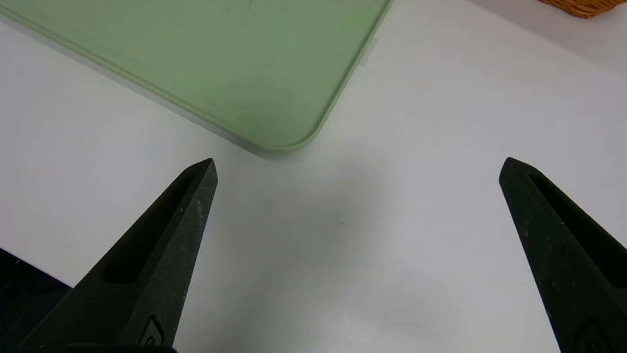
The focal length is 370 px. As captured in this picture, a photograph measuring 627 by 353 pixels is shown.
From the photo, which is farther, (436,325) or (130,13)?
(130,13)

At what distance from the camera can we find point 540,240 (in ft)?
0.306

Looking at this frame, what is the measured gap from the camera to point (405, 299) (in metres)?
0.261

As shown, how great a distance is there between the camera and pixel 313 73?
306mm

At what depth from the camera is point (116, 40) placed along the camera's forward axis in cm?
30.2

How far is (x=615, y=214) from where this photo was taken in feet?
0.959

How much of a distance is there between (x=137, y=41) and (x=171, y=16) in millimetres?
35

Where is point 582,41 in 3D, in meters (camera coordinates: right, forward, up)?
(0.253, 0.341, 0.127)

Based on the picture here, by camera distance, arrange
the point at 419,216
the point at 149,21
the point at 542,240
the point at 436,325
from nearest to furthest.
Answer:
the point at 542,240, the point at 436,325, the point at 419,216, the point at 149,21

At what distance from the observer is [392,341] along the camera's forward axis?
0.252 m

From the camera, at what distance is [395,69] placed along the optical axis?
0.316 m

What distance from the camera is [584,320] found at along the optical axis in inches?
2.89

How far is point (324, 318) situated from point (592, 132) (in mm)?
278

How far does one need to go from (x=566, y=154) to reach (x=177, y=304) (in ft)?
1.091

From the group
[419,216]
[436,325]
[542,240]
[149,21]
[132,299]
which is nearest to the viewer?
[132,299]

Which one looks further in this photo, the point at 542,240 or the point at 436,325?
the point at 436,325

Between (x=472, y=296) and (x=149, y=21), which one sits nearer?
(x=472, y=296)

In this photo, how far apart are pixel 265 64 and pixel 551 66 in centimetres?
25.6

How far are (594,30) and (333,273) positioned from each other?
33.9cm

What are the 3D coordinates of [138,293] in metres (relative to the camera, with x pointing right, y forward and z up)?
(-0.031, 0.067, -0.021)

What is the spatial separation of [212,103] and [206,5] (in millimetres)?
91

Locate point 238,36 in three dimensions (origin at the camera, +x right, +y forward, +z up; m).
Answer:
(-0.061, 0.310, 0.115)

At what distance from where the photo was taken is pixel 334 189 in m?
0.281
